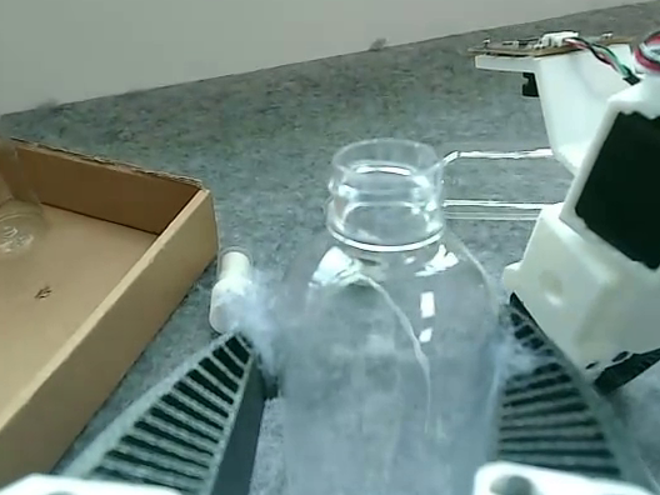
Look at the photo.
Determine whether pixel <511, 441> is positioned farther from the camera than pixel <225, 140>.
No
Determine whether pixel <530, 291> is positioned farther from the camera than pixel <384, 336>.
Yes
Determine whether pixel <338, 408> is positioned farther from the camera than pixel <578, 149>.
No
How far is pixel <239, 490> from me, looking through this camera?
10.3 cm
Roughly how far is pixel <384, 336> from pixel <530, 291> in the actual scene?
8.9 cm
Pixel <225, 140> is how far from pixel <511, 441>?
31.8 cm
